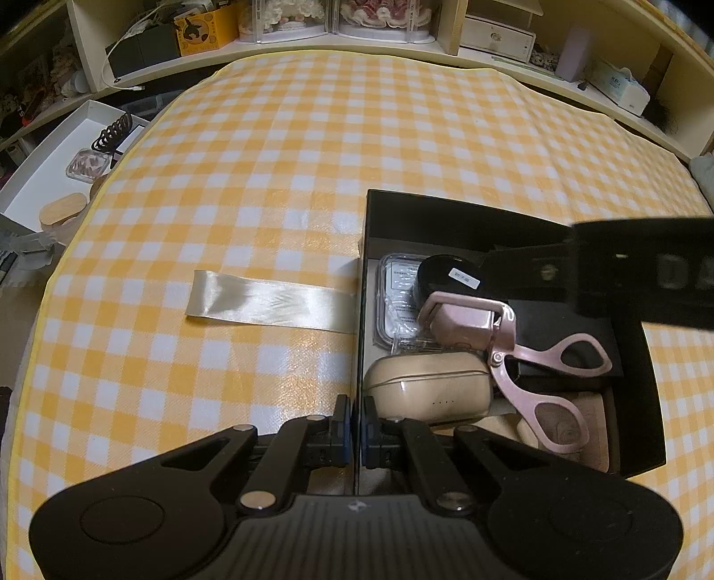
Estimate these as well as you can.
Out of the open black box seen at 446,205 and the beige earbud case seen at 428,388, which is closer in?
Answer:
the beige earbud case
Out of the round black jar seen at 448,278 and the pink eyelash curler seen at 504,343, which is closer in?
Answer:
the pink eyelash curler
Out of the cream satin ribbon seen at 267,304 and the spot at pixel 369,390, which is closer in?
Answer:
the spot at pixel 369,390
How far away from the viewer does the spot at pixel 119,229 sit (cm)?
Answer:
about 23.2 cm
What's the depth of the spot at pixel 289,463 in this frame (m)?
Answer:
about 0.073 m
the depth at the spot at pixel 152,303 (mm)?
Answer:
about 210 mm
